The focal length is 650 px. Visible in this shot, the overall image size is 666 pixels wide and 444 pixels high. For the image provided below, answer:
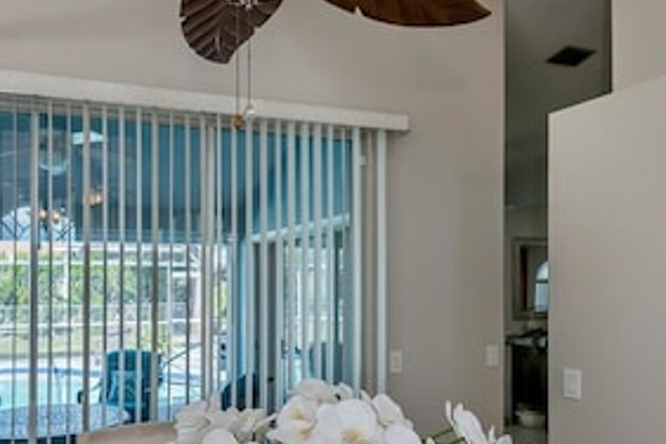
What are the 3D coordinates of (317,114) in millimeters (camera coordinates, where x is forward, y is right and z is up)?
(3156, -94, 482)

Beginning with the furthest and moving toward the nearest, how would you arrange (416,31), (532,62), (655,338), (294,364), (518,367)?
(518,367)
(532,62)
(416,31)
(294,364)
(655,338)

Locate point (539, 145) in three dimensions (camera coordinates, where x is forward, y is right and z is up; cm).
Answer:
(664, 190, 67)

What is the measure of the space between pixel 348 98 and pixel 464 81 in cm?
72

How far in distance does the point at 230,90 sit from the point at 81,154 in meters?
0.77

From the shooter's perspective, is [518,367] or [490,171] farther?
[518,367]

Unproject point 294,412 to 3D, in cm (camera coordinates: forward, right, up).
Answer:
(87, -6, -26)

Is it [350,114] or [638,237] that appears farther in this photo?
[350,114]

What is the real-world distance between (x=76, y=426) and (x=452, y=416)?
2.10 meters

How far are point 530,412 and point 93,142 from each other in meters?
5.69

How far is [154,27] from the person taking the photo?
301 cm

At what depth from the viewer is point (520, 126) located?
6195mm

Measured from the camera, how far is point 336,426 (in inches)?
31.2

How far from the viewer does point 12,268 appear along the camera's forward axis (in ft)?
8.17

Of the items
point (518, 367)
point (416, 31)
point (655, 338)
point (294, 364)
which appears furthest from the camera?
point (518, 367)

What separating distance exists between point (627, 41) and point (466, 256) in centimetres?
122

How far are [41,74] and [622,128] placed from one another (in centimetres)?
227

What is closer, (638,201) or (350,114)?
(638,201)

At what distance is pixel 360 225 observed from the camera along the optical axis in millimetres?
3350

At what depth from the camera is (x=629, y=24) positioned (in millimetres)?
3017

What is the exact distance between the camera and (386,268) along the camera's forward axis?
3.39 m

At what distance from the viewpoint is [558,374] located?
110 inches

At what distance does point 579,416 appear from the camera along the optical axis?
270 centimetres
